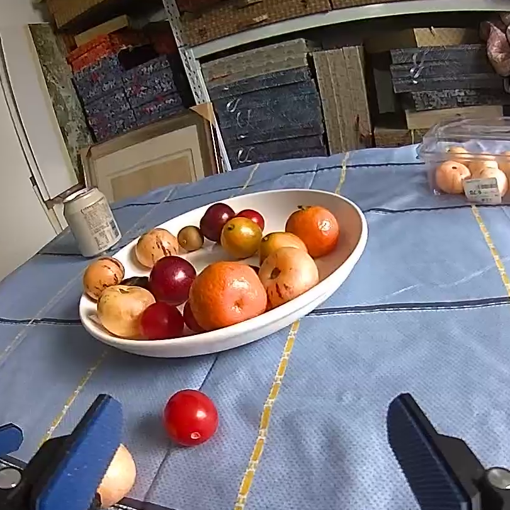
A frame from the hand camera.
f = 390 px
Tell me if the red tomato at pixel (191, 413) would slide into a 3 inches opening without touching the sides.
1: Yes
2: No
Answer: 1
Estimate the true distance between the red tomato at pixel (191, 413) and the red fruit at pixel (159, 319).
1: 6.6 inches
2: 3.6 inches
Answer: 2
